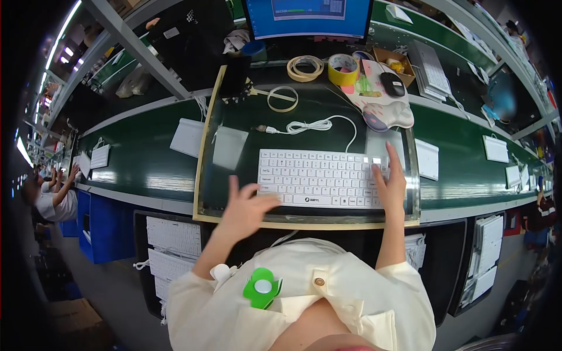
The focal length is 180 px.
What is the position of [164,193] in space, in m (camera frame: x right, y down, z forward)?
(-0.463, 0.058, 0.545)

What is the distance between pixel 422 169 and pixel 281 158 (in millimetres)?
475

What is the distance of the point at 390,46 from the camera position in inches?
22.41

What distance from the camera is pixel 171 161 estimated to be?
1.416m

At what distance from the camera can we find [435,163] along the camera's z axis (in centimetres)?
48.6

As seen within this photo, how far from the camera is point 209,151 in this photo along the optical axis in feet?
1.520

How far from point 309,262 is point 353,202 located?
0.576 ft

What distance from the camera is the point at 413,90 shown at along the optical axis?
0.551 meters

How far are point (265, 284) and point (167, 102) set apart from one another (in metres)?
0.806

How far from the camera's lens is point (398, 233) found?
1.075ft

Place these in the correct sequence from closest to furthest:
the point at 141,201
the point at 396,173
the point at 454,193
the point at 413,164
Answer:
1. the point at 396,173
2. the point at 413,164
3. the point at 454,193
4. the point at 141,201

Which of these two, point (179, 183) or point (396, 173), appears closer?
point (396, 173)

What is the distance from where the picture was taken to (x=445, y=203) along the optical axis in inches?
18.34

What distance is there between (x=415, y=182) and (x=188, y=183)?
68.5 cm

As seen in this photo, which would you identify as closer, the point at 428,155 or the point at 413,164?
the point at 413,164

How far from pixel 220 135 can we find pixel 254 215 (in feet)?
0.939

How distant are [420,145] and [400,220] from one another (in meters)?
0.327

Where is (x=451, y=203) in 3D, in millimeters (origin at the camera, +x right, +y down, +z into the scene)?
(592, 95, 462)

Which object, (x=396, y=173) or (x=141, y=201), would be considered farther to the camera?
(x=141, y=201)

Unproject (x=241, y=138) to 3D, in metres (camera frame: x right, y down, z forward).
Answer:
(-0.153, -0.122, 0.536)

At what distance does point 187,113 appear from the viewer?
5.238 ft

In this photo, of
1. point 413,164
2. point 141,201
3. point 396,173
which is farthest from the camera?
point 141,201

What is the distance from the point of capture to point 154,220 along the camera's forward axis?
1.836 feet
